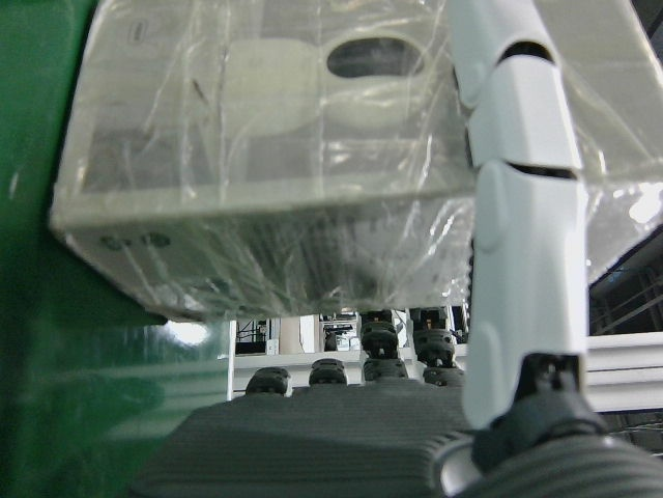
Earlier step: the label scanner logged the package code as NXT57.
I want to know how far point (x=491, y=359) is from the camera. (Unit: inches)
2.8 inches.
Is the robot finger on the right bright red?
No, the robot finger on the right is white with dark joints.
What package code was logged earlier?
The package code logged earlier was NXT57.
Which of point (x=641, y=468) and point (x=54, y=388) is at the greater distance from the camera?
Point (x=54, y=388).
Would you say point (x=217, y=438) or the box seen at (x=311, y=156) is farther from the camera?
The box seen at (x=311, y=156).
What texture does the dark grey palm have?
Fine parallel ridges
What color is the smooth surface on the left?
The smooth surface on the left is green and shiny.
